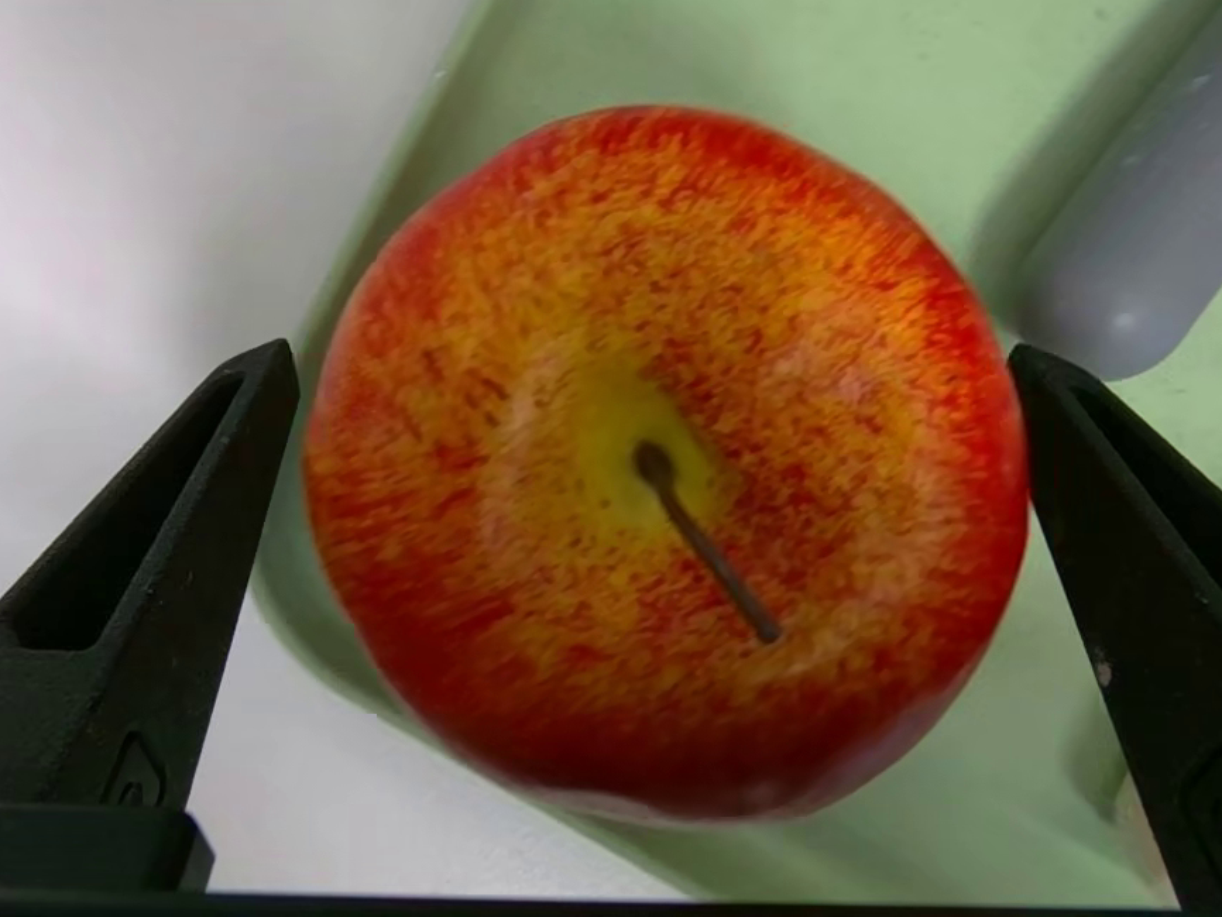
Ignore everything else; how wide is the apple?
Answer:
around 6.7 cm
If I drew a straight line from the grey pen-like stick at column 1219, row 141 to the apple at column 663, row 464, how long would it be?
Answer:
around 9.4 cm
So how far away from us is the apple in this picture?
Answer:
around 8.8 cm
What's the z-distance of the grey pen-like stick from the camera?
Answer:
around 12.1 cm
